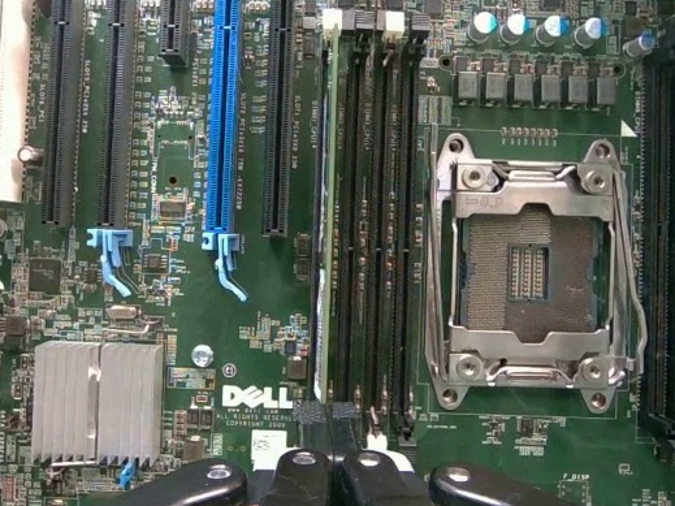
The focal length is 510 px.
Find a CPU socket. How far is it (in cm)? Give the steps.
Pixel: (533, 302)
Edges: (533, 386), (539, 162)
Size in pixels = sqrt((539 - 533)**2 + (386 - 162)**2) = 224 px
True size ~ 8.4 cm
Distance = focal length * true size / size in pixels = 510 * 8.4 / 224 = 19.1 cm
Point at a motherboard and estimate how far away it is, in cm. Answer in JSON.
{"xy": [265, 169], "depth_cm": 19.4}
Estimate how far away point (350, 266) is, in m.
0.19
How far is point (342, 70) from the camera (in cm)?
19.6
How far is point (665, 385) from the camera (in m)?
0.19
